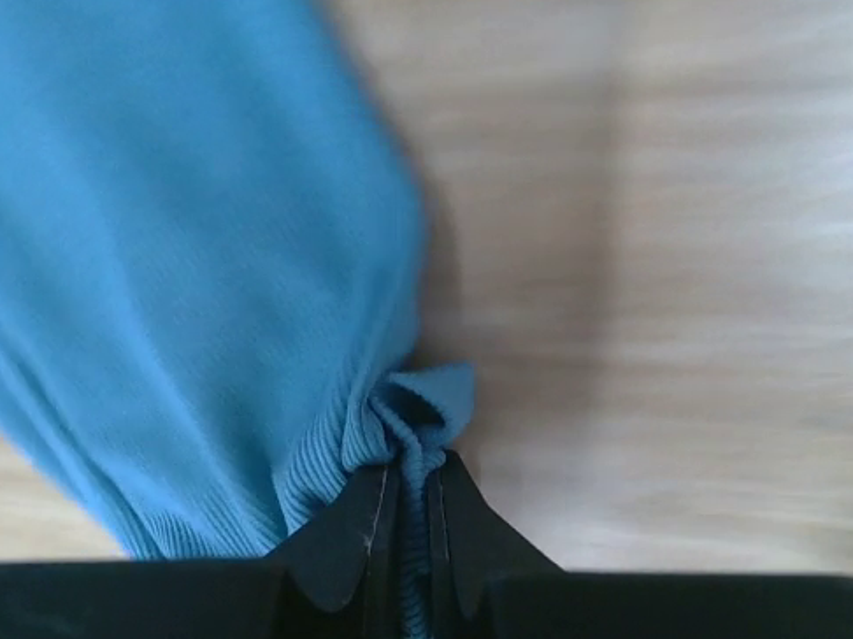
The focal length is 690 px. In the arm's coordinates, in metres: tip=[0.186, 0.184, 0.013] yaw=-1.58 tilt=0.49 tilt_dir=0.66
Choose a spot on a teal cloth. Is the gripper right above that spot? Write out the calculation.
Teal cloth: pixel (146, 230)
Going straight down, the gripper lands at: (419, 454)
Offset right in the picture ≈ -0.050 m
Offset up in the picture ≈ 0.050 m
Picture right, in the arm's axes = (cos(yaw), sin(yaw)) = (cos(-1.58), sin(-1.58)) = (-0.009, -1.000)
Picture up, in the arm's axes = (-sin(yaw), cos(yaw)) = (1.000, -0.009)
Move = offset right * picture right + offset up * picture up = -0.050 * (-0.009, -1.000) + 0.050 * (1.000, -0.009) = (0.050, 0.050) m
Target = tip + move = (0.186, 0.184) + (0.050, 0.050) = (0.236, 0.234) m
Distance to move = sqrt(0.050^2 + 0.050^2) = 0.071 m
Lined up (within 0.02 m)? 0.071 >= 0.02, so no
